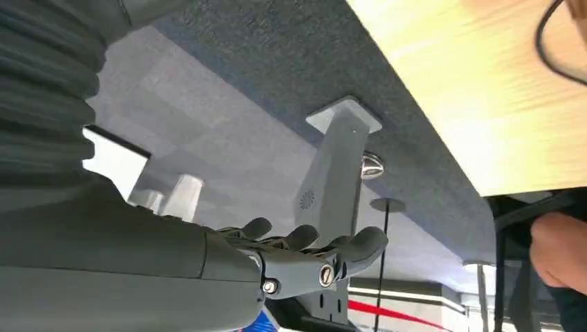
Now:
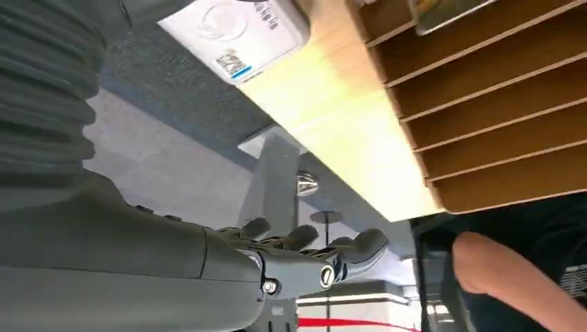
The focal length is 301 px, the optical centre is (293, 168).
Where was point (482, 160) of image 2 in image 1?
out of view
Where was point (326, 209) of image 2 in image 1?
[388, 197]
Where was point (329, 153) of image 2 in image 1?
[432, 89]
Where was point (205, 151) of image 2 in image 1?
[273, 122]
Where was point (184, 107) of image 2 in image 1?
[258, 74]
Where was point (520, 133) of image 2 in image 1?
out of view
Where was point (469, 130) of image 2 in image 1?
out of view
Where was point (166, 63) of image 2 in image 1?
[245, 26]
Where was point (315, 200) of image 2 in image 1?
[378, 185]
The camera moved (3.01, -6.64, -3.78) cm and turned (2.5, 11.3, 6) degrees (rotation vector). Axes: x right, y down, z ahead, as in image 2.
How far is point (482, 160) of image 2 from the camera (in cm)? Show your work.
In image 1: out of view, so can't triangulate
Estimated depth ≈ 19.6 cm
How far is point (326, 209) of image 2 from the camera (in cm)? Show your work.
In image 1: (388, 197)
Lens distortion: small
With the camera's turn undone = (388, 197) rotated by (-2.5, -11.3, -6) degrees = (329, 202)
Parallax in y = 202 - 209 = -7 px, too small to triangulate
Estimated depth ≈ 262.8 cm
